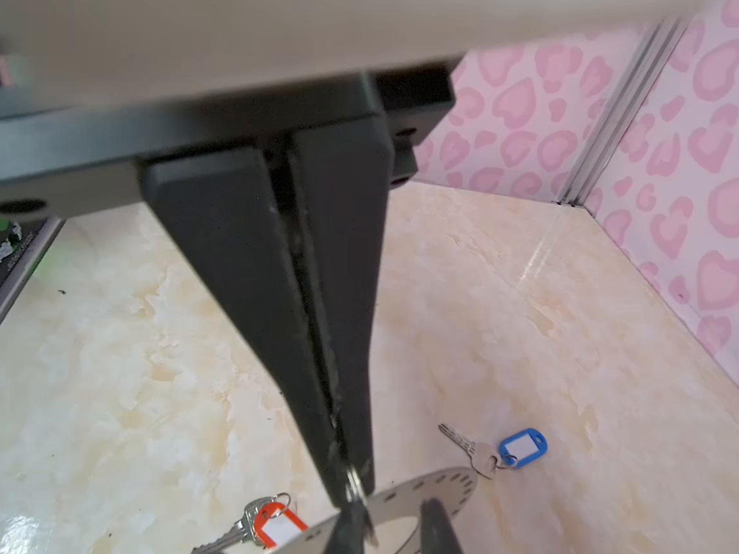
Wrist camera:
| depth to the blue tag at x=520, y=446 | 35 cm |
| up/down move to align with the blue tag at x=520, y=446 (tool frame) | 19 cm down |
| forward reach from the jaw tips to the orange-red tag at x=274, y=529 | 11 cm |
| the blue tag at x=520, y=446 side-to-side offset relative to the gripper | 11 cm to the right |
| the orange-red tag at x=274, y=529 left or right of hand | left |
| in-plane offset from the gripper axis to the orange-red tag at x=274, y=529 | 7 cm to the left, 16 cm down |
